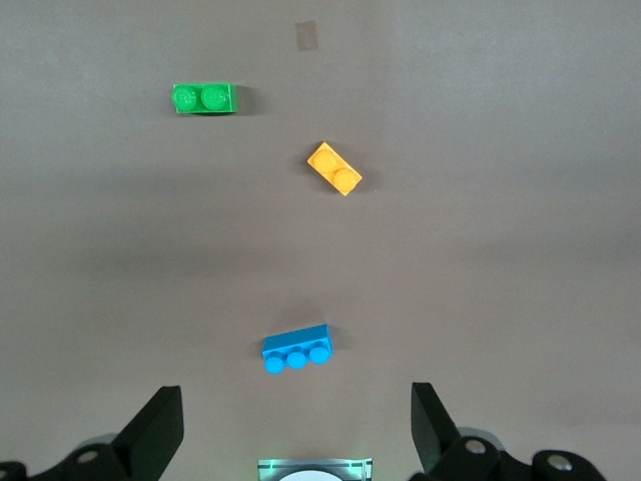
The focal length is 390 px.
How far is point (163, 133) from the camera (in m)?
0.478
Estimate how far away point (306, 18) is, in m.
0.440
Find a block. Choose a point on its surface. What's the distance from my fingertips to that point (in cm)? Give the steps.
Where the fingertips would meet: pixel (299, 391), depth ≈ 16.4 cm
Block: pixel (326, 160), depth ≈ 45.5 cm
Forward = object depth - fingertip depth = 45.5 - 16.4 = 29.1 cm
Right of the fingertips ≈ 1.3 cm
Down from the fingertips ≈ -16.0 cm
Straight-line distance = √(forward² + right² + down²) = √(29.1² + 1.3² + (-16.0)²) = 33.2 cm
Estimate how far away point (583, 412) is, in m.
0.635
